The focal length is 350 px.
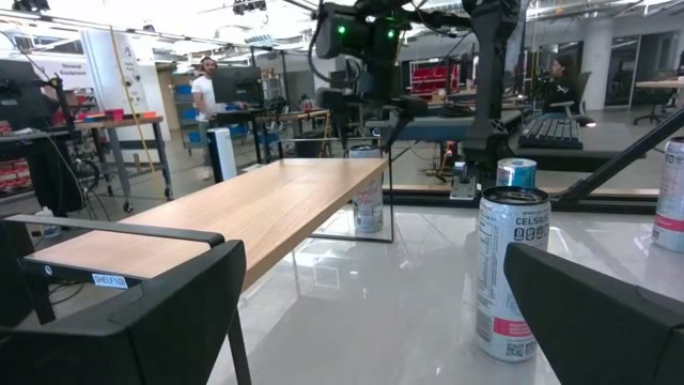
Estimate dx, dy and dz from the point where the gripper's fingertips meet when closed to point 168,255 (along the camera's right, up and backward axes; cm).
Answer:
(-13.9, -2.5, -14.2)

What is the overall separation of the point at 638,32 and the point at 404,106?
430.1 cm

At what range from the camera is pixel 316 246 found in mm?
618

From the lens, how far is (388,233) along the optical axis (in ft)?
2.124

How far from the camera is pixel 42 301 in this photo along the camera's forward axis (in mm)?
277

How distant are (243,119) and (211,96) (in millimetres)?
375

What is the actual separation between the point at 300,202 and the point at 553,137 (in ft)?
2.915

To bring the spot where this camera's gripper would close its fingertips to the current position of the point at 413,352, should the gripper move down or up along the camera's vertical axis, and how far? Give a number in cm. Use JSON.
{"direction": "down", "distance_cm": 14.1}

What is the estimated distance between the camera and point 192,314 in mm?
75

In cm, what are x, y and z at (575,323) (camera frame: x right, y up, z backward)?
(5.4, -3.0, -8.0)

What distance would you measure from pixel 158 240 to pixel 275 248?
0.102 m

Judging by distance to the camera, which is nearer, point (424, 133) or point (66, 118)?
point (424, 133)

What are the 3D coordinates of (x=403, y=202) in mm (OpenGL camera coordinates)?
(134, -17, -796)

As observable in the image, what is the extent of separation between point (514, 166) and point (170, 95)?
4.771 meters

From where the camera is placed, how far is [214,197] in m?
0.412

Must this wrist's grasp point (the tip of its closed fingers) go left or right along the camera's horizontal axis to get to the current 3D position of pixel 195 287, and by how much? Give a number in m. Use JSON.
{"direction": "left", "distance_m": 0.043}

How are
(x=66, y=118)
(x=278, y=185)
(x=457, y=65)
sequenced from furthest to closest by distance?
(x=457, y=65) > (x=66, y=118) > (x=278, y=185)

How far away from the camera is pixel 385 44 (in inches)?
20.47

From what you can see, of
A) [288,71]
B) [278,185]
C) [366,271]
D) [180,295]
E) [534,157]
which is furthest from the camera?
[288,71]

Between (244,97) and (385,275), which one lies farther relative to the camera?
(244,97)

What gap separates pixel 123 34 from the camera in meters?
3.792

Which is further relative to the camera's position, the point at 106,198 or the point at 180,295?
the point at 106,198

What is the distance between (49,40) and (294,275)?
4.913m

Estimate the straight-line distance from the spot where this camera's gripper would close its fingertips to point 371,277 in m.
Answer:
0.404

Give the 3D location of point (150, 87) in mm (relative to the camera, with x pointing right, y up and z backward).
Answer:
(-2337, 1295, -4115)

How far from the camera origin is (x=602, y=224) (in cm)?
61.2

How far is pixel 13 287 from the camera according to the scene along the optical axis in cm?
163.6
